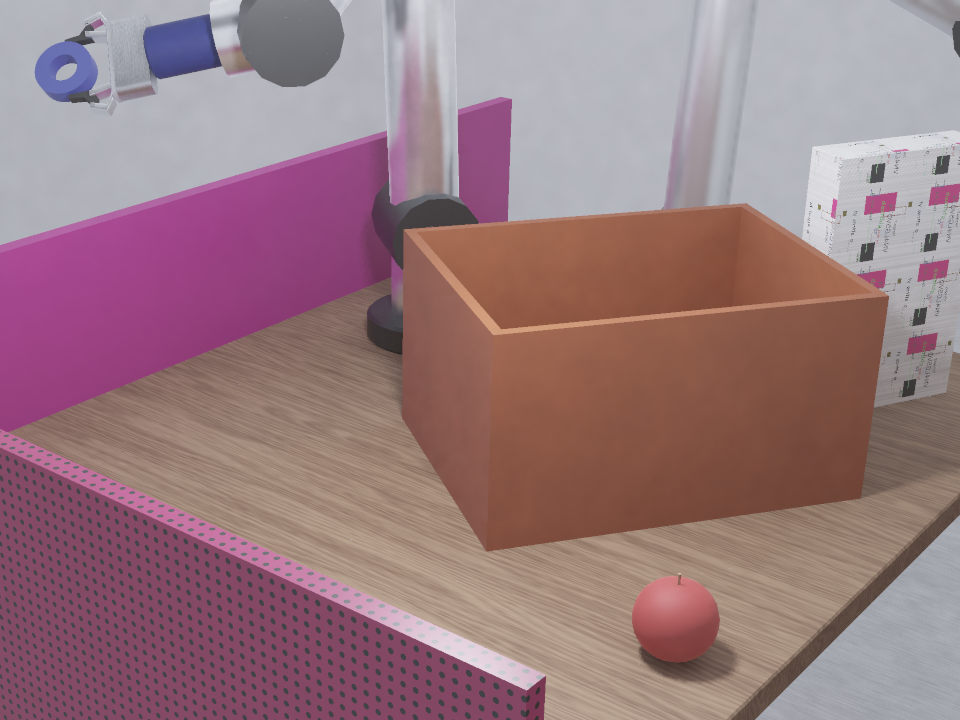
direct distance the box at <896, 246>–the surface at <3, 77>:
10 feet.
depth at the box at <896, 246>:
6 feet.
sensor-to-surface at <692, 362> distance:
5 feet.
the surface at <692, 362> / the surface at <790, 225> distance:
10 feet.
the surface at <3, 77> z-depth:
13 feet.
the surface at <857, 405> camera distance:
5 feet.
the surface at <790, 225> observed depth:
14 feet.
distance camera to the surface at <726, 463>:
5 feet.
